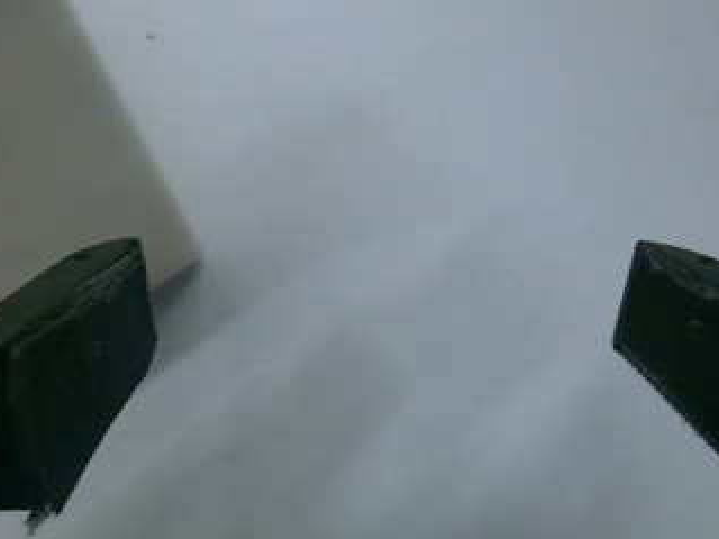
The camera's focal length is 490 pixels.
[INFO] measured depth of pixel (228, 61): 19.0 cm.
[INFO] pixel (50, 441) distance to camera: 6.3 cm.
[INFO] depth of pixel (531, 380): 14.2 cm.
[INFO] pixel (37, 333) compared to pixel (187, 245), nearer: Pixel (37, 333).
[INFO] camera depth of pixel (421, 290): 15.2 cm.
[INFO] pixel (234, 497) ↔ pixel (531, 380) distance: 8.7 cm.
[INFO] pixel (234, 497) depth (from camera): 12.3 cm.
